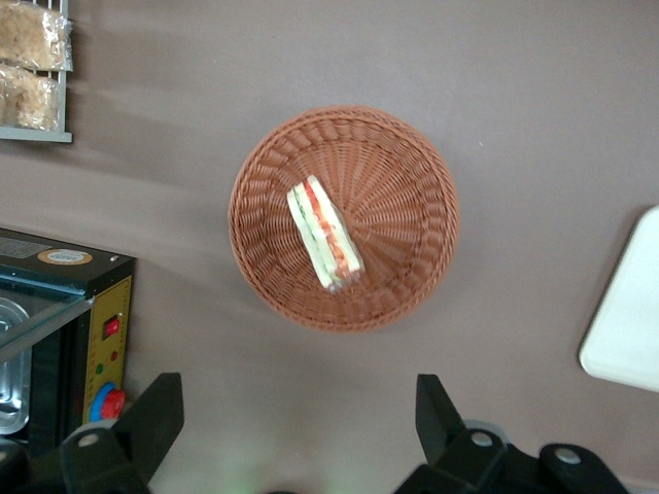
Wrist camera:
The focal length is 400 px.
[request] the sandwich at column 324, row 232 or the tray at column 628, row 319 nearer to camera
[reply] sandwich
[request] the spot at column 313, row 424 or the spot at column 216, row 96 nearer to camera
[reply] spot at column 216, row 96
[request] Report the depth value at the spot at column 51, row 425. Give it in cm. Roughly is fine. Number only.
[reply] 50
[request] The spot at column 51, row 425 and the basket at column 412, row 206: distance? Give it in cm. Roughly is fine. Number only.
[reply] 54
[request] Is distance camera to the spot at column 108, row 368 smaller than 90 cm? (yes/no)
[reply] Yes.
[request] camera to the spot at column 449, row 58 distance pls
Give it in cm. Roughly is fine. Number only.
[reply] 51
